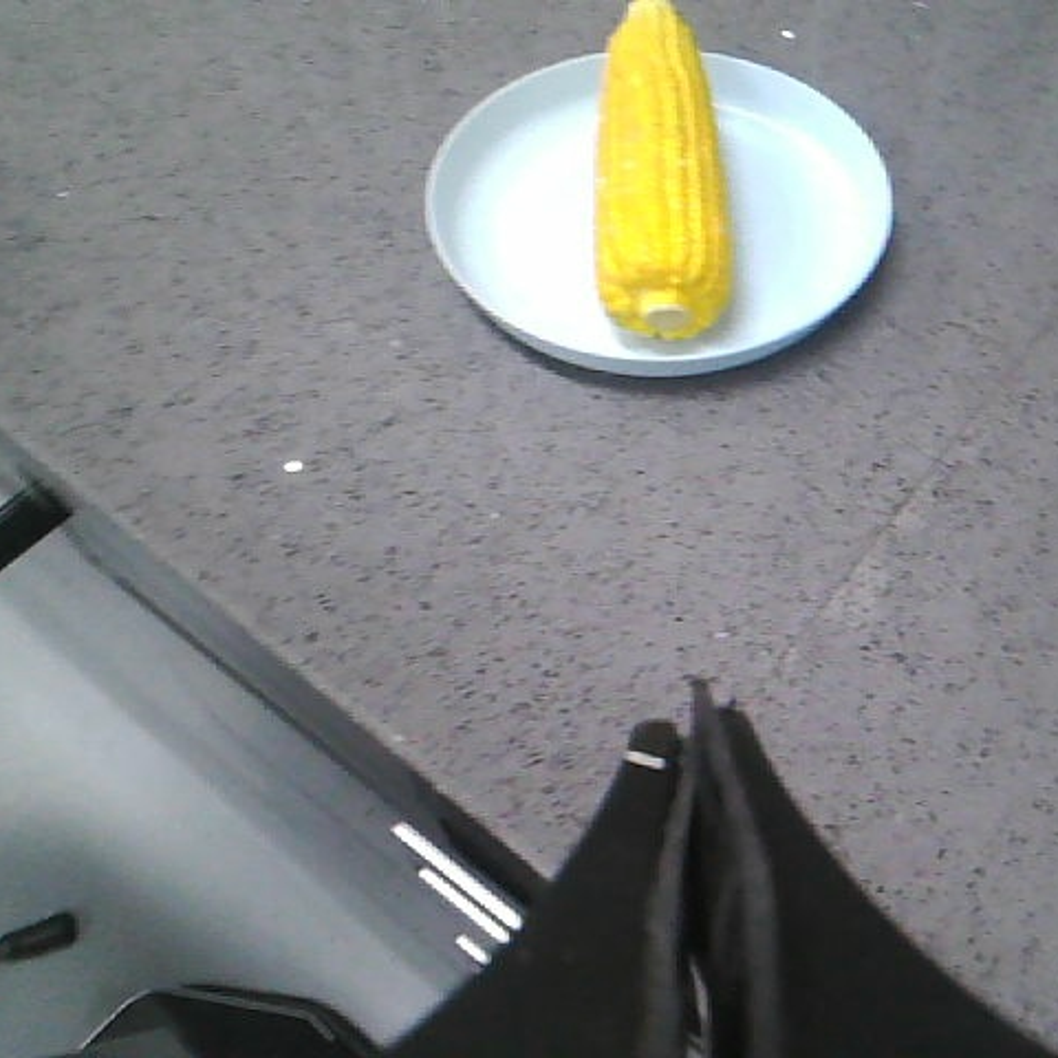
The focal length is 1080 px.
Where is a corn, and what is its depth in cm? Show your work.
Pixel: (662, 186)
Endpoints: (596, 169), (721, 169)
Apparent span = 721 − 596 = 125 px
Physical span ≈ 4.7 cm
Distance = focal length × physical span ÷ apparent span = 1080 × 4.7 ÷ 125 = 40.6 cm
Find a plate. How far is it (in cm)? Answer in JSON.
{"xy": [510, 208], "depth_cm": 44.9}
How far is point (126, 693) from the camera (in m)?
1.207
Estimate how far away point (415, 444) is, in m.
0.385
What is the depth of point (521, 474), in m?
0.379
